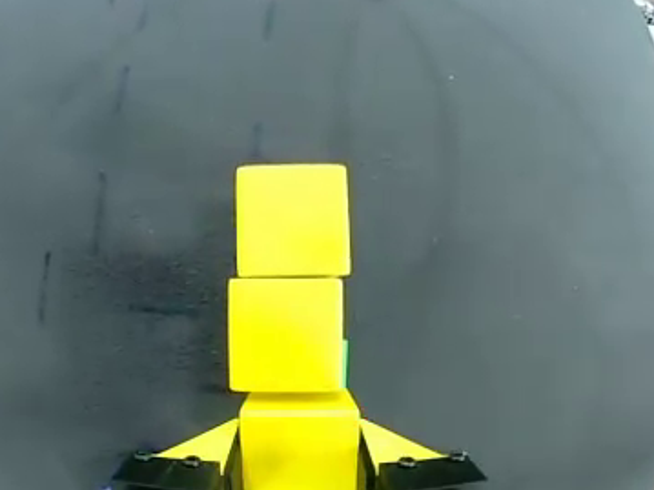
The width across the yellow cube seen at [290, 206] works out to 3.0 cm.
